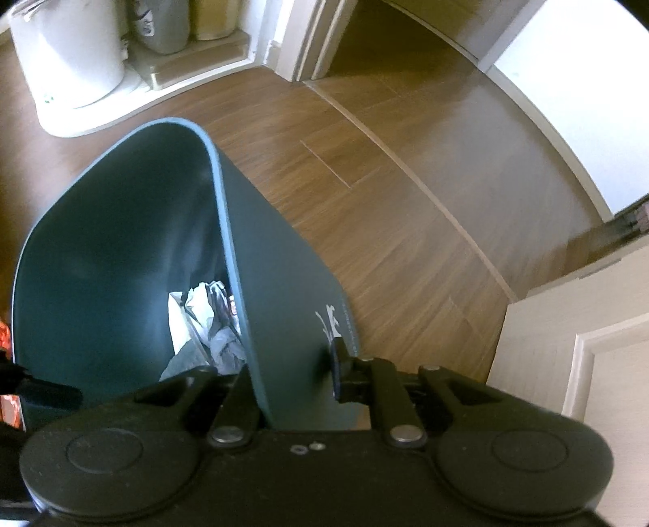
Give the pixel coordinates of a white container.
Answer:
(69,60)

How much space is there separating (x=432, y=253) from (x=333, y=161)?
29.6cm

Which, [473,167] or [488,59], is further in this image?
[488,59]

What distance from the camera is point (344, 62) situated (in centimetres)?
78.8

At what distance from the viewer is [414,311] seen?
56.5 centimetres

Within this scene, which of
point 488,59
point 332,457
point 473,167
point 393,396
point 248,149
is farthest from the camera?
point 488,59

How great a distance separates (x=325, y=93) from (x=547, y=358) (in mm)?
811

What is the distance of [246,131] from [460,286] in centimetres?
58.5

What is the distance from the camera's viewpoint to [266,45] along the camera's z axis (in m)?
0.619

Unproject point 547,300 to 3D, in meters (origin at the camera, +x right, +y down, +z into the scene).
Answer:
(0.486, 0.043, 0.512)

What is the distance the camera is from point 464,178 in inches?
29.68

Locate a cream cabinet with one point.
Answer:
(588, 324)

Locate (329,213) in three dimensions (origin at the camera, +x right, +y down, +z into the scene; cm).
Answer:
(1.6, -13.2, 57.5)

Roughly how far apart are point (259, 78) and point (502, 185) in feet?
2.639

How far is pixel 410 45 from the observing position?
101.6 cm

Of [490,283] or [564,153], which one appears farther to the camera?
[564,153]

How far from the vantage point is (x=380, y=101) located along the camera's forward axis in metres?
0.757

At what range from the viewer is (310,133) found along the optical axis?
2.072 ft

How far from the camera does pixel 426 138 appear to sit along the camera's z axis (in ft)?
2.492
